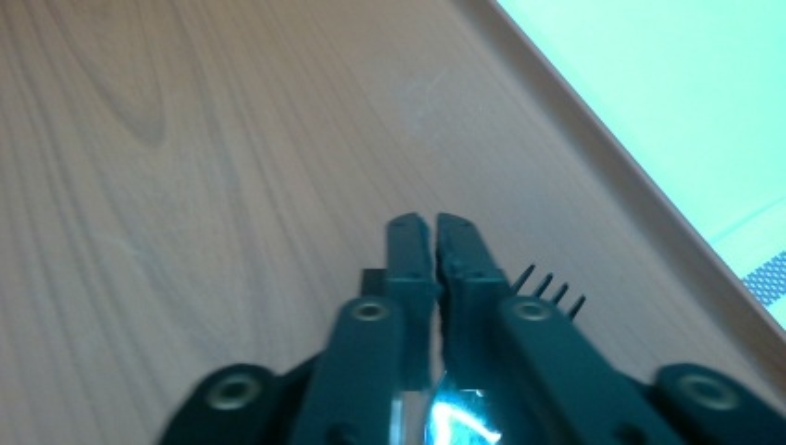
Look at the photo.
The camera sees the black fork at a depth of 13.6 centimeters.
